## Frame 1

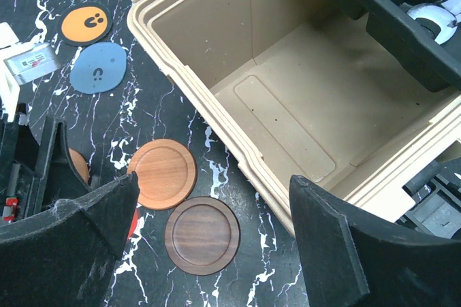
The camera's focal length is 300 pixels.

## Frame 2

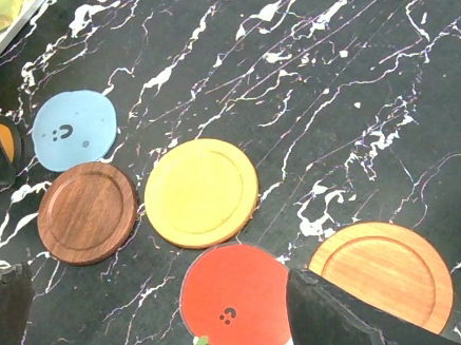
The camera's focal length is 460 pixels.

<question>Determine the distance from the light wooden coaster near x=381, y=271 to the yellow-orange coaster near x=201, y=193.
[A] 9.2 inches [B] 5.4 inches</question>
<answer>[B] 5.4 inches</answer>
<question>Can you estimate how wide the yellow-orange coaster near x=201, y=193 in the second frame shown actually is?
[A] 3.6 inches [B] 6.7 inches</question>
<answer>[A] 3.6 inches</answer>
